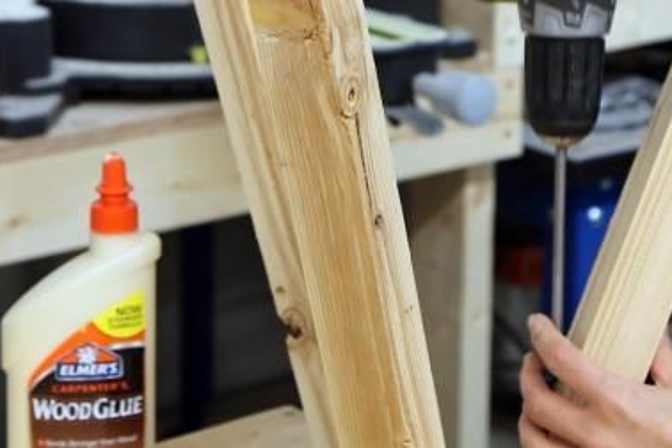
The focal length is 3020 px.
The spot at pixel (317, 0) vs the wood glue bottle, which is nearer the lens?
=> the spot at pixel (317, 0)
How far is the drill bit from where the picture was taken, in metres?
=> 1.71 meters
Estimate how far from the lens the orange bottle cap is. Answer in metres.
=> 1.65 meters
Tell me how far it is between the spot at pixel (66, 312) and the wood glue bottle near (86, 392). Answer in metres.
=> 0.05 meters
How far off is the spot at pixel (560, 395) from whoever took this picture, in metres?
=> 1.55 meters
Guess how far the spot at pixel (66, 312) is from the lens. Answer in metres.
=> 1.63 meters
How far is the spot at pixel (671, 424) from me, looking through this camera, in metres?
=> 1.52 meters
